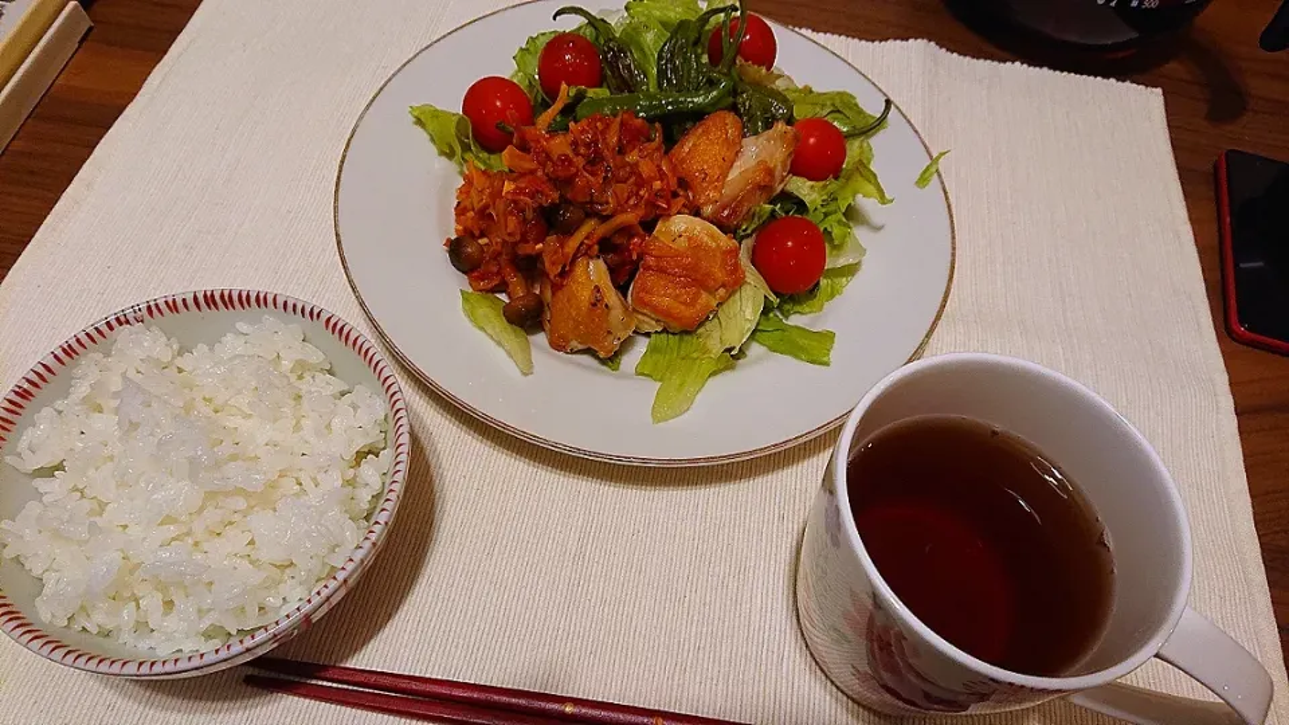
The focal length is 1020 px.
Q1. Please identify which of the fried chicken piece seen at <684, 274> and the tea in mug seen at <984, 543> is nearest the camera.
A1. The tea in mug

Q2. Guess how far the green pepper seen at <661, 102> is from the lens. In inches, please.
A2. ~16.3 inches

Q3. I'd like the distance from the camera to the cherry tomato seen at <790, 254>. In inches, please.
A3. ~14.9 inches

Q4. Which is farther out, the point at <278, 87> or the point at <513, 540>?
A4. The point at <278, 87>

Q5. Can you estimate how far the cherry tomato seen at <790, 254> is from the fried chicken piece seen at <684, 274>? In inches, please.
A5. ~1.7 inches

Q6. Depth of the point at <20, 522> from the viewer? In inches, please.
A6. ~10.8 inches

